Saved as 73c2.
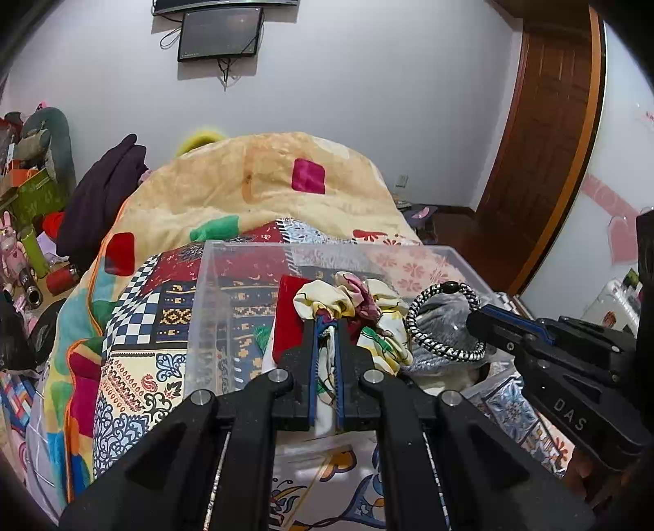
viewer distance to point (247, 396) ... 7 cm
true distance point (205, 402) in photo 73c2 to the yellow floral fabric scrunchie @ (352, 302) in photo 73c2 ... 9 cm
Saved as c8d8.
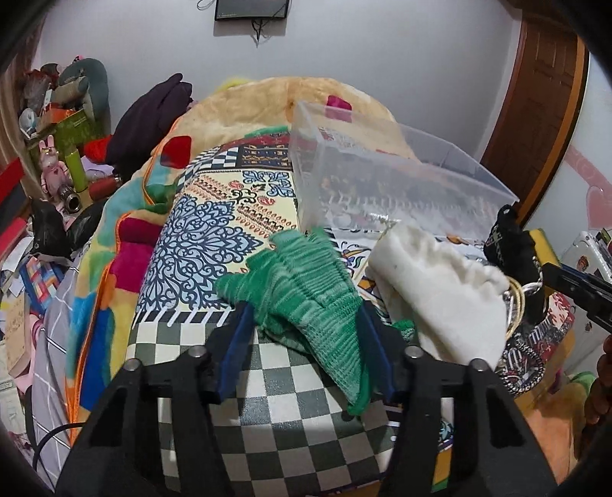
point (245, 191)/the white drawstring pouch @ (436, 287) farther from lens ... point (245, 191)
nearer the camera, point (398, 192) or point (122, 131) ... point (398, 192)
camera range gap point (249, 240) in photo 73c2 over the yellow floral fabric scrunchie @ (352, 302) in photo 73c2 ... 21 cm
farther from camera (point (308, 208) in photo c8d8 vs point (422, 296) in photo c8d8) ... point (308, 208) in photo c8d8
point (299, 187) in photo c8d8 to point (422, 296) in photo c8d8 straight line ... 14 cm
